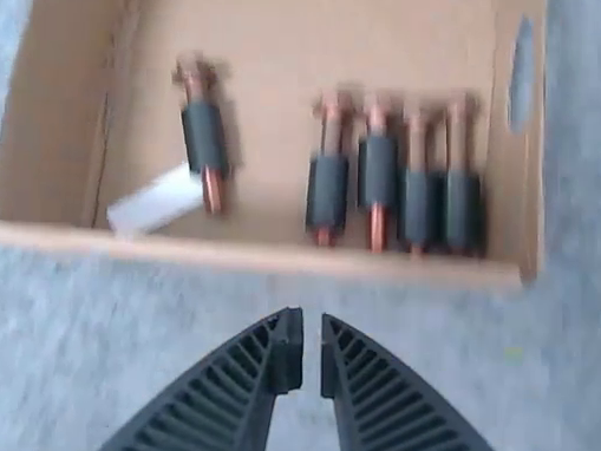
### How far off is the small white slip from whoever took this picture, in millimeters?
roughly 250 mm

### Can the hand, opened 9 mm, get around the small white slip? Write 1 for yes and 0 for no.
0

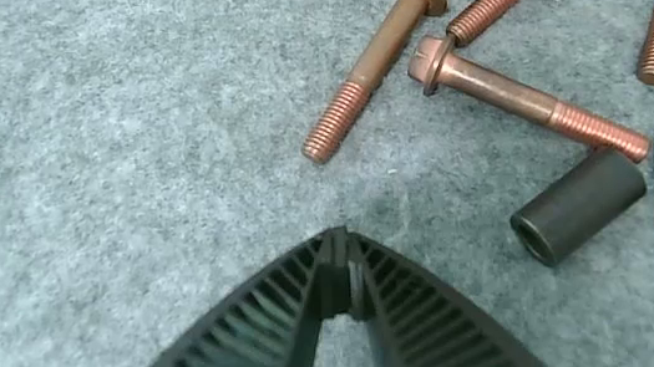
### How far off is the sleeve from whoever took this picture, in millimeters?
roughly 150 mm

